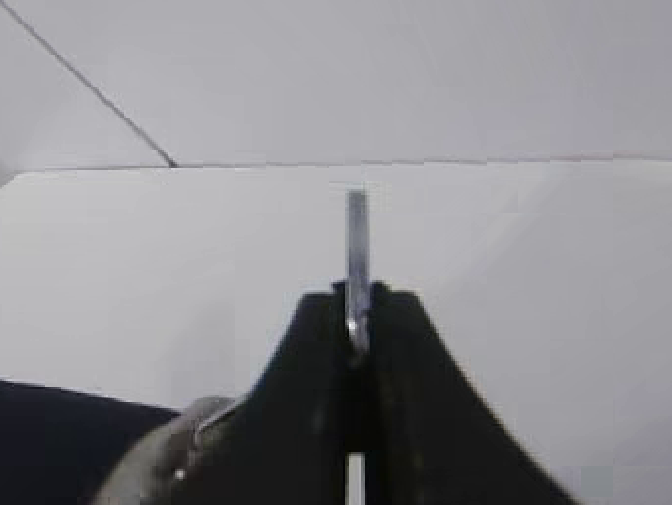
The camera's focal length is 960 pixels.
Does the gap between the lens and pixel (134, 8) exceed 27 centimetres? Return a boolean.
true

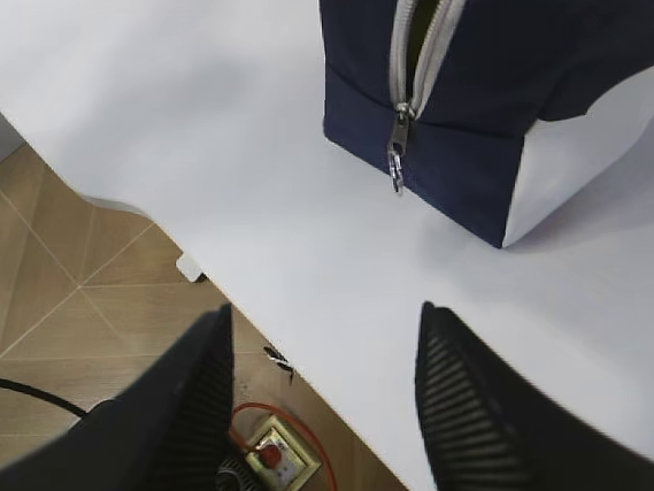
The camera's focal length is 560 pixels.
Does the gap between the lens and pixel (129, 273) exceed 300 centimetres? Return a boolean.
false

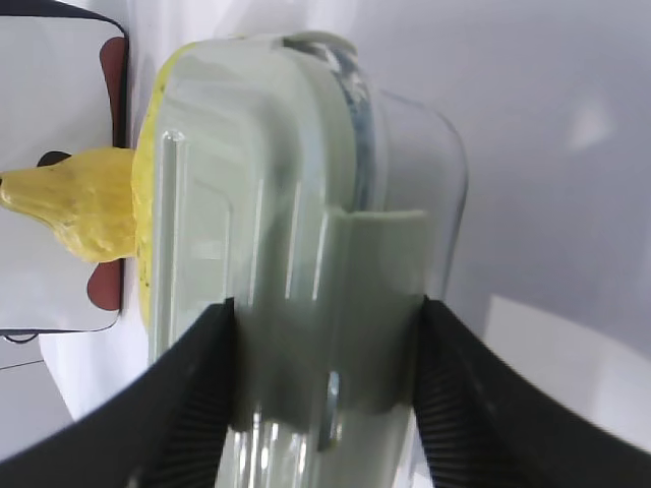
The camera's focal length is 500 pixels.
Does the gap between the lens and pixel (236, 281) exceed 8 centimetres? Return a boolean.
true

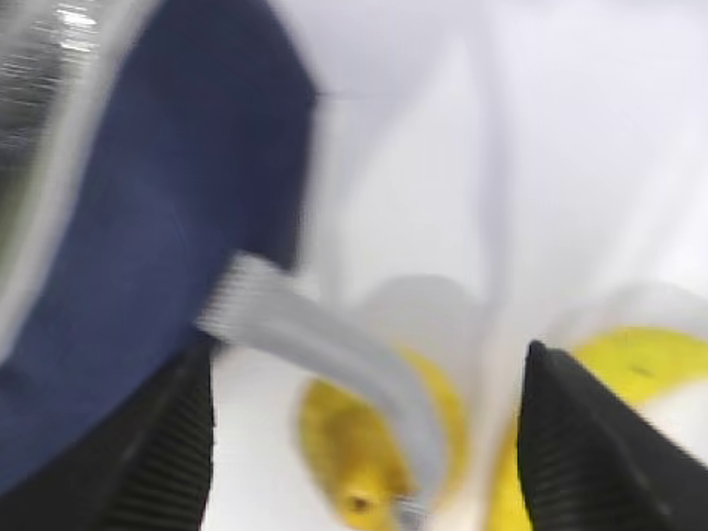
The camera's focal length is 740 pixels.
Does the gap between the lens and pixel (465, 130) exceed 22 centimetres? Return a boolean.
true

